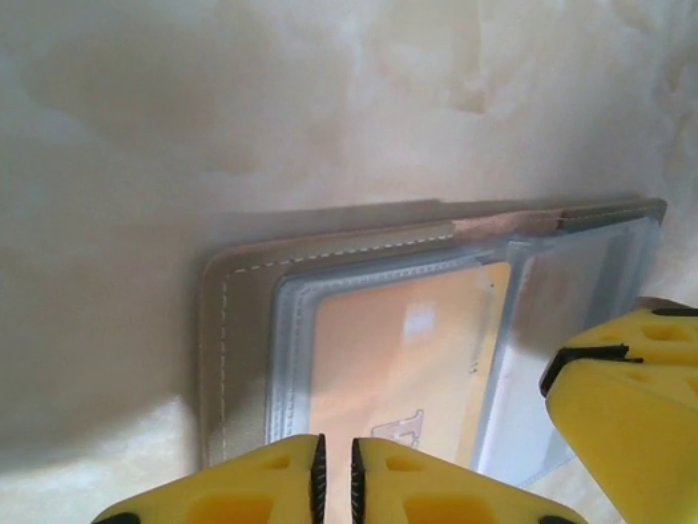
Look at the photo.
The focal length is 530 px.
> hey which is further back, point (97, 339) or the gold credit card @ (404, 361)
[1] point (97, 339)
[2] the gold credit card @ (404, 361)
[2] the gold credit card @ (404, 361)
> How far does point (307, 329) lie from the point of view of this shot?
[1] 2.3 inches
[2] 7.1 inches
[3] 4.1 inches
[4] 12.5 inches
[3] 4.1 inches
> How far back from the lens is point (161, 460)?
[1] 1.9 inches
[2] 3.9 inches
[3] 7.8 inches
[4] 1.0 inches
[2] 3.9 inches
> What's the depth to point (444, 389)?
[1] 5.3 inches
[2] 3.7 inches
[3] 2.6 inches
[1] 5.3 inches
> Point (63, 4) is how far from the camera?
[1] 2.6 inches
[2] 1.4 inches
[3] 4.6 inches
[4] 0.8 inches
[1] 2.6 inches
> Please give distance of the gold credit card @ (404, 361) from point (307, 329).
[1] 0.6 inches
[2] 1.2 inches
[2] 1.2 inches
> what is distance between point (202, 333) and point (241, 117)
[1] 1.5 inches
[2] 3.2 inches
[1] 1.5 inches
